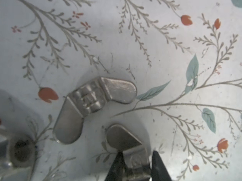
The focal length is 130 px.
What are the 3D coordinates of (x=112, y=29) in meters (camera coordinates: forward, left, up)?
(0.090, 0.005, 0.040)

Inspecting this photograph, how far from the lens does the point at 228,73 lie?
9.9 cm

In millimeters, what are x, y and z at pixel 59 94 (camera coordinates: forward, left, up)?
(93, 40, -2)

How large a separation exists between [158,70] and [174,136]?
52 mm

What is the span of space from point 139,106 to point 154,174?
4.1 centimetres

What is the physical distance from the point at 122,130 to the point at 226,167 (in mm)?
103

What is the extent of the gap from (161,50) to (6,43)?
0.325 feet

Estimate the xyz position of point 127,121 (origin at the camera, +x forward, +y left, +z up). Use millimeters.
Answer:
(98, -6, -21)

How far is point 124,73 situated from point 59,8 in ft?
0.19

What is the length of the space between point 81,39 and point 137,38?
39mm

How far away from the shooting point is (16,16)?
0.09 meters

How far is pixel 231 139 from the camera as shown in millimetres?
106

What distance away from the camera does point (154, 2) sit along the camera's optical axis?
90 mm

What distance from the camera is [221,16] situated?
0.307 ft

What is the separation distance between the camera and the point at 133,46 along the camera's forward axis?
0.302 feet

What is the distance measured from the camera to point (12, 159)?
7.8cm

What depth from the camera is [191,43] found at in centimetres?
9.4

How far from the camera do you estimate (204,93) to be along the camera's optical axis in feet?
0.33
